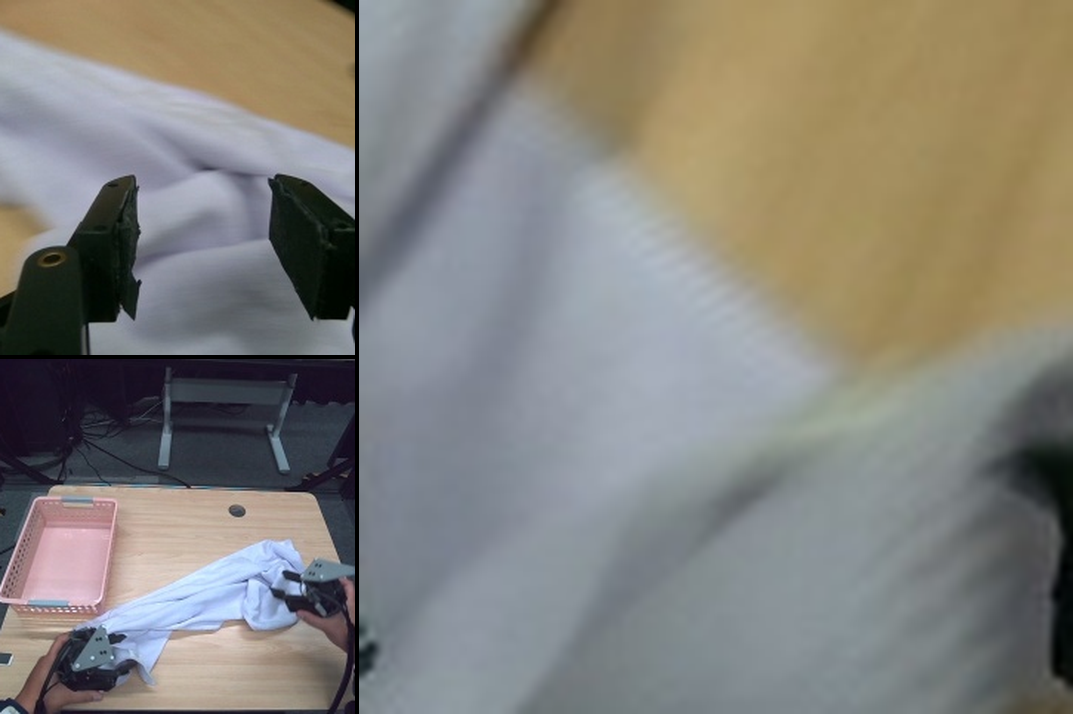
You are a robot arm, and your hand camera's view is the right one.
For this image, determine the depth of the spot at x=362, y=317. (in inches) 8.0 in
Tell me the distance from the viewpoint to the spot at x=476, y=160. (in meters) 0.216 m
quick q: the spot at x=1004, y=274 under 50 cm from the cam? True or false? True
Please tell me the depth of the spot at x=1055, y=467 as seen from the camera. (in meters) 0.112 m
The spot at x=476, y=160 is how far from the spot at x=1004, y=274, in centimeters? 7.3 cm
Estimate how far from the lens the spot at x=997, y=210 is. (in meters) 0.206 m
